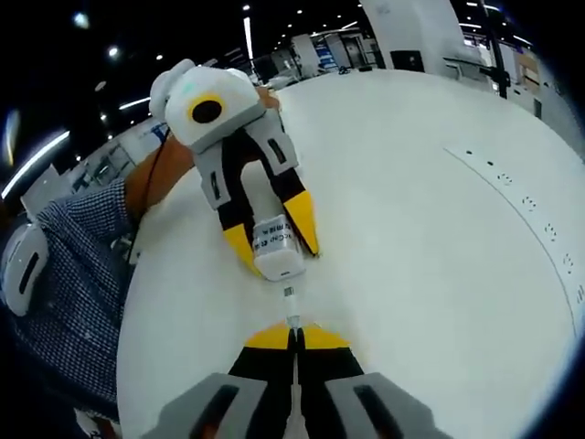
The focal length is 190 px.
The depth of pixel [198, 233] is 26 cm.
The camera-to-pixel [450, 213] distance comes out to 13 cm.
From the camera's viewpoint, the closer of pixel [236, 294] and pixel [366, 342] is pixel [366, 342].
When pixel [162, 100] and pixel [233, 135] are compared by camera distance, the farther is pixel [233, 135].
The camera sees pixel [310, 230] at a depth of 15 cm.
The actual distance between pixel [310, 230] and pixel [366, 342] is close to 9 cm.
